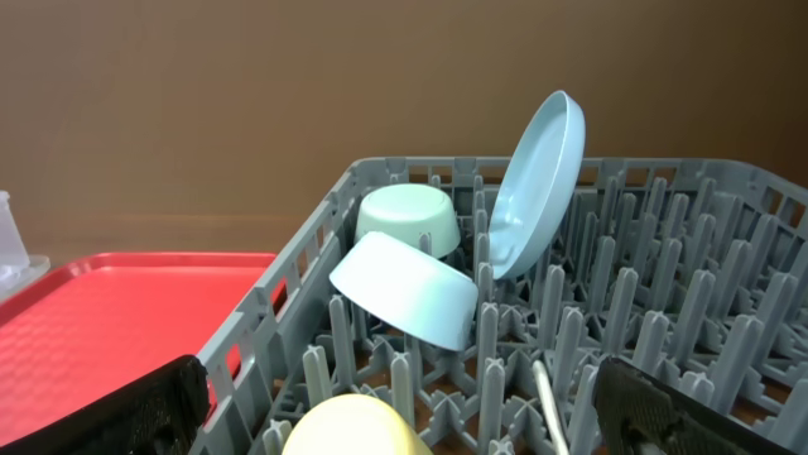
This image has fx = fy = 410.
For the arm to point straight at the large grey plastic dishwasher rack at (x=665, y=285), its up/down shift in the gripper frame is 122 millimeters down.
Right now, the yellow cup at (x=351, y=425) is 96 millimeters from the gripper tips.
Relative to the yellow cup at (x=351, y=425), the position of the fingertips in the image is higher.
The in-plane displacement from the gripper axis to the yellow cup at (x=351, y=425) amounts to 21 millimeters to the left and 79 millimeters down.
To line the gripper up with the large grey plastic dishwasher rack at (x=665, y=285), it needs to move 230 millimeters to the right.
